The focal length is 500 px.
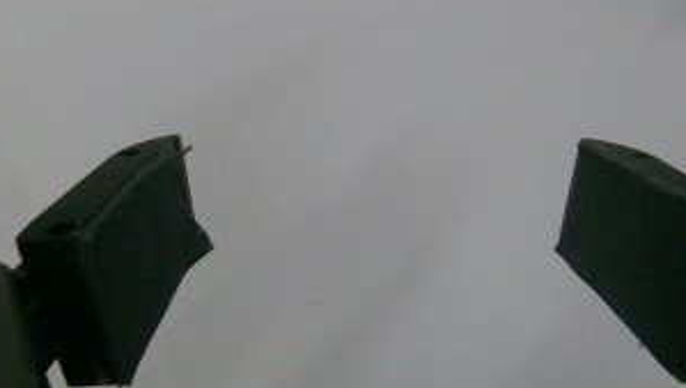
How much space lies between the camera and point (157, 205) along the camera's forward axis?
0.091 m

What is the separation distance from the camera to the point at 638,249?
86mm

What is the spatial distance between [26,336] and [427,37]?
0.720ft

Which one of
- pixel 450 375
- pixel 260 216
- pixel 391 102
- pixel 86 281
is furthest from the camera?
pixel 391 102

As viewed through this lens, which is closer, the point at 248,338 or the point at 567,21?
the point at 248,338

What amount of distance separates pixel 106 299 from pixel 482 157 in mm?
176

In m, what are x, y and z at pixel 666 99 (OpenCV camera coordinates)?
(0.154, -0.045, 0.235)

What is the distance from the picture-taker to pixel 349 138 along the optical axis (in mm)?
219

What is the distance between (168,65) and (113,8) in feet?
0.149

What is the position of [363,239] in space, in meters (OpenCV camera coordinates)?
(0.008, 0.019, 0.200)

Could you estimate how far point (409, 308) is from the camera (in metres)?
0.189

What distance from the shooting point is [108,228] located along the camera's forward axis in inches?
2.96

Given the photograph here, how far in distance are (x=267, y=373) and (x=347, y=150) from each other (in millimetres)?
97

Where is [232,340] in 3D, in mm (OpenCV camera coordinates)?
(-40, 54, 182)

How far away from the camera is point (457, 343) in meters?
0.184

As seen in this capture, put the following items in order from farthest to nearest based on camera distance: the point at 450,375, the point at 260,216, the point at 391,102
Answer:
the point at 391,102, the point at 260,216, the point at 450,375

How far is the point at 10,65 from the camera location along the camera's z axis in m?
0.229

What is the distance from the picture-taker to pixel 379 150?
0.217m

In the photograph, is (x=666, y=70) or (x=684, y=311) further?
(x=666, y=70)

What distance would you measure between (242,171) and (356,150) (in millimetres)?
50

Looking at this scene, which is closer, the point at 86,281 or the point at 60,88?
the point at 86,281

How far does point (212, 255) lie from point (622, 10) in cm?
23.8

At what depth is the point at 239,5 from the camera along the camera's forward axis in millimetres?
248
